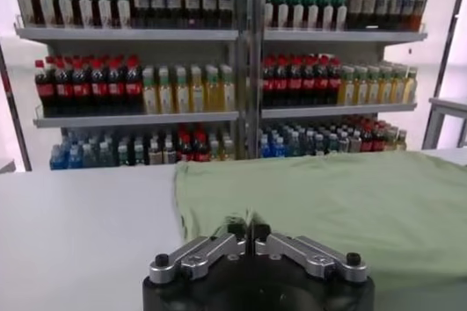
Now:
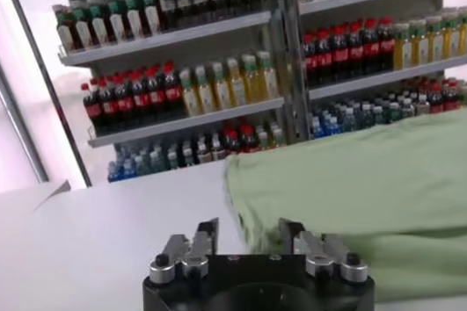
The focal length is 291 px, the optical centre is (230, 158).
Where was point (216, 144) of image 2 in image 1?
[169, 145]
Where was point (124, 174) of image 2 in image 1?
[69, 160]
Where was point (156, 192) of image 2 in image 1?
[106, 185]
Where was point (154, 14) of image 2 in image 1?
[126, 8]
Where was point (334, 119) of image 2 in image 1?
[281, 139]
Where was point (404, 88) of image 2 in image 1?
[343, 122]
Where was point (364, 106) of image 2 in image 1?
[308, 132]
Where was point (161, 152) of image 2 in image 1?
[111, 144]
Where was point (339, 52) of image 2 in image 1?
[293, 80]
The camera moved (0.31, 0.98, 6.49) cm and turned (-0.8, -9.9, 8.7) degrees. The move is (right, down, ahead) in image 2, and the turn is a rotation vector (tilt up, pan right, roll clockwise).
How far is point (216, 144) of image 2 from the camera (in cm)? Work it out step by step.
Same point in image 1: (169, 145)
Lens distortion: small
Corrected for the turn = (169, 145) rotated by (0.8, 9.9, -8.7) degrees = (218, 147)
Shift in y = 147 - 144 = 3 px, too small to triangulate
Estimated depth: about 136.6 cm
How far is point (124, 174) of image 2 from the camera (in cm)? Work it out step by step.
Same point in image 1: (69, 160)
Lens distortion: small
Corrected for the turn = (69, 160) rotated by (0.8, 9.9, -8.7) degrees = (131, 175)
Shift in x = 131 - 124 = 7 px, too small to triangulate
Estimated depth: about 137.1 cm
